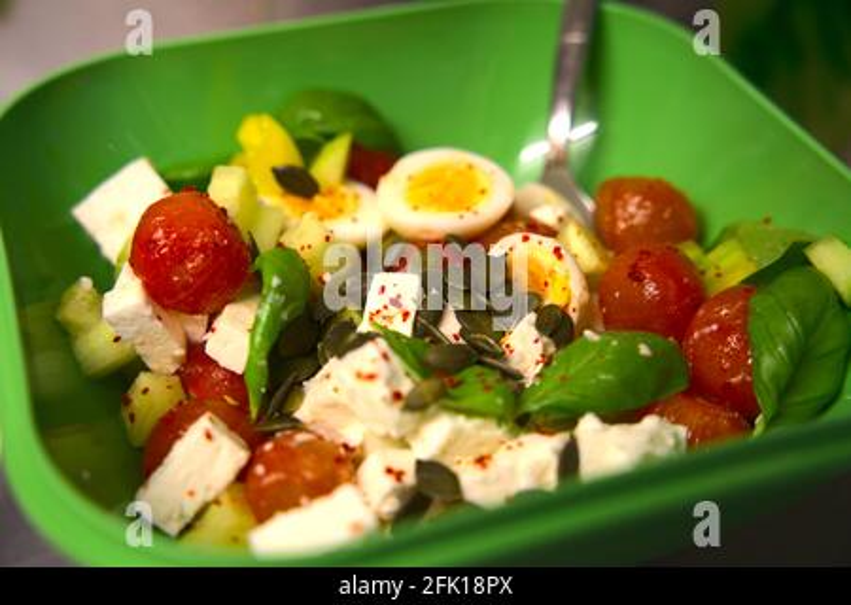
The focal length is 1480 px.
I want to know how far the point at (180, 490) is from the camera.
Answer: 0.306 m
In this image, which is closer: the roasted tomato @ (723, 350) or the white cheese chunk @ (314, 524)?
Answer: the white cheese chunk
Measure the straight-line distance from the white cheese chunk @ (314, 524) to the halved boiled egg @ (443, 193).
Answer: 0.119 m
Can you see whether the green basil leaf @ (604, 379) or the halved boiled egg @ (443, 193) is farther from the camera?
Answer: the halved boiled egg
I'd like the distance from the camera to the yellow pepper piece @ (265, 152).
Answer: 0.384 m
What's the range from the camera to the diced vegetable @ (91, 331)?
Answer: 0.335 m
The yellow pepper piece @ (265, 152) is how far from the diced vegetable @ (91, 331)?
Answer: 0.075 m
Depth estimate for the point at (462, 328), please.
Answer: 0.335 m
